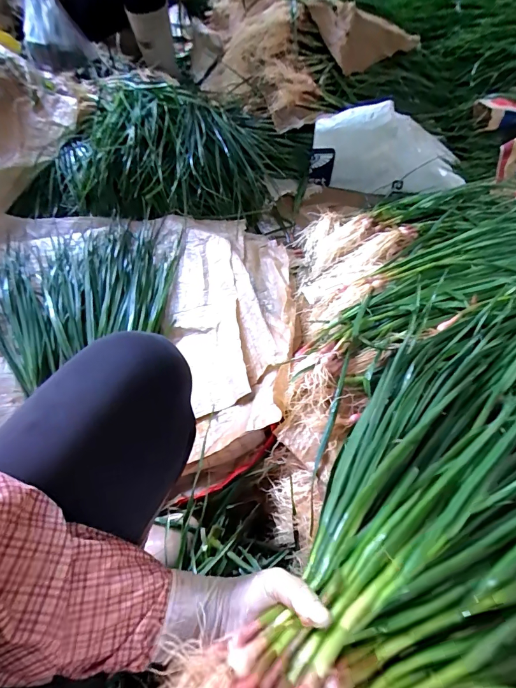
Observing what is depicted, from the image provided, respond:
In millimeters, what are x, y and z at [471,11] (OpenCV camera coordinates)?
(818, -1275, 1441)

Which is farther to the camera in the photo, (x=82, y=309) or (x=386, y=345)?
(x=82, y=309)

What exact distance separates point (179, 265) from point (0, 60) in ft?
2.503

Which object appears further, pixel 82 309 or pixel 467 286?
pixel 82 309

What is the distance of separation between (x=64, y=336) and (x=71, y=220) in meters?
0.372

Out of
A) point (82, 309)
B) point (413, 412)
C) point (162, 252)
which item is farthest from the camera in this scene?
point (162, 252)

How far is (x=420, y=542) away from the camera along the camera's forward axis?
33.9cm

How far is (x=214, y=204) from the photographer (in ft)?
3.145

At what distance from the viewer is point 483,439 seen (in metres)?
0.419

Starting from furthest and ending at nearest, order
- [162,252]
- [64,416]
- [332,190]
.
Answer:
[332,190] → [162,252] → [64,416]

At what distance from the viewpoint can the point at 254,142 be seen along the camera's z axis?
1139mm

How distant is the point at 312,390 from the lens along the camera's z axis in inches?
21.01

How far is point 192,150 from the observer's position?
91.9 centimetres

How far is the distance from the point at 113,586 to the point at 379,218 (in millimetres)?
782

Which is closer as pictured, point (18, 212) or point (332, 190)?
point (18, 212)

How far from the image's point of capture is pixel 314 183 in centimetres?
116.7

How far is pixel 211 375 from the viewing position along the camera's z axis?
67.7 cm

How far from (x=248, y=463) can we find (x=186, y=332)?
0.304m

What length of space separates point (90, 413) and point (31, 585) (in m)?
0.127

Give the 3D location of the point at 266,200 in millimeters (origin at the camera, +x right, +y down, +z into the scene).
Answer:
(24, -406, 1066)

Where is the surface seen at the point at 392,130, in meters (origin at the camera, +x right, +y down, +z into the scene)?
(0.396, -0.628, 1.102)

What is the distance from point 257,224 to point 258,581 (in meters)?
0.932

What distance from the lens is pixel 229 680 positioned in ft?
0.853
